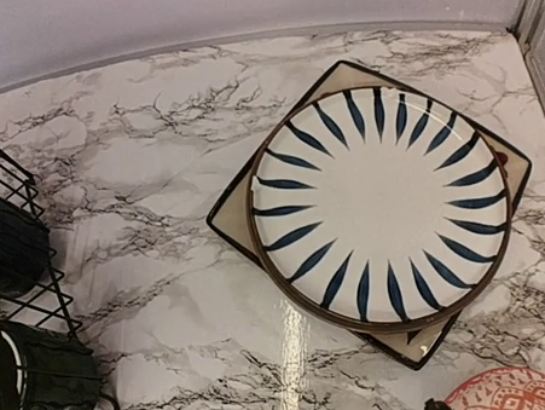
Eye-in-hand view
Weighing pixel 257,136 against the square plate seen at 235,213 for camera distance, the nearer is the square plate seen at 235,213.
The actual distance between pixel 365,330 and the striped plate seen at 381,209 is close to 9.4 centimeters.
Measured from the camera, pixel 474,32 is 41.1 centimeters away.
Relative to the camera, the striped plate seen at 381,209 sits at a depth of 31.4 centimeters.
